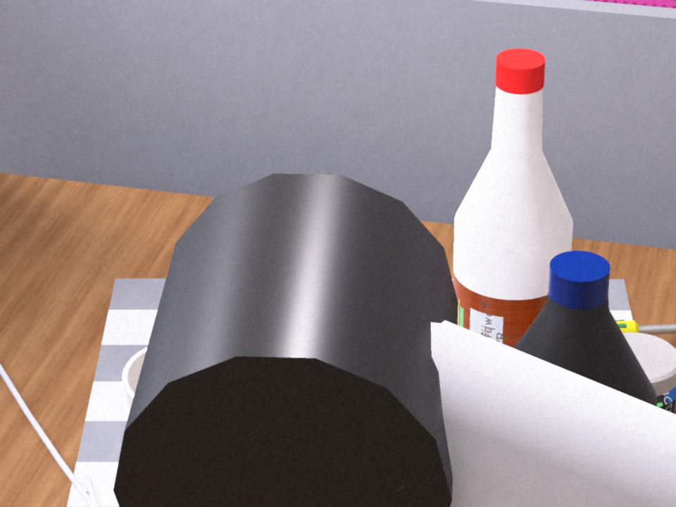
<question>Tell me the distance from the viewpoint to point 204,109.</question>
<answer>About 5.7 feet.</answer>
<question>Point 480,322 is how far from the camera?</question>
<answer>About 4.2 feet.</answer>
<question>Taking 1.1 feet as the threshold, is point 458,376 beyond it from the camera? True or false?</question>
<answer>True.</answer>
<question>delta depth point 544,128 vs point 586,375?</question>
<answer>About 2.3 feet.</answer>
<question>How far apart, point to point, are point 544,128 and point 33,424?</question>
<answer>About 1.7 feet.</answer>
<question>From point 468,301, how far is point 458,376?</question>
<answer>About 2.1 feet.</answer>
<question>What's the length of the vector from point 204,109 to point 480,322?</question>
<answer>About 1.8 feet.</answer>
